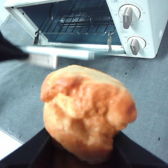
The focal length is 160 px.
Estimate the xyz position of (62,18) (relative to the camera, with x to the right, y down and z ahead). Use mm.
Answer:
(-74, -230, 551)

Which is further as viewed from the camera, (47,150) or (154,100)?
(154,100)

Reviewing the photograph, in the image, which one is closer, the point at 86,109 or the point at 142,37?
the point at 86,109

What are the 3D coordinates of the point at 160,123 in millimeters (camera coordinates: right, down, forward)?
(147, 76, 310)

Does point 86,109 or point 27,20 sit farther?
point 27,20

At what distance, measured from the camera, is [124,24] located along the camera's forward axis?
271 millimetres

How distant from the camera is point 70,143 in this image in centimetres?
7.4

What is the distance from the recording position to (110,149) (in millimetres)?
80

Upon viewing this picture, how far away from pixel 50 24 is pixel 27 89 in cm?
22.9

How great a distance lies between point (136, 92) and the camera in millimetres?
360

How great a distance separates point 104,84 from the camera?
0.269 ft

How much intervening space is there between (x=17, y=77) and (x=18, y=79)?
0.53 inches

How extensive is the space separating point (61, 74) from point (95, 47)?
345mm

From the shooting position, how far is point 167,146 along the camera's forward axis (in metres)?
0.288

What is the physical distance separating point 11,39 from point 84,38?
1.450 feet

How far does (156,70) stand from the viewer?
365 mm

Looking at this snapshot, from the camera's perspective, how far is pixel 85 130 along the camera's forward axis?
7.7 cm
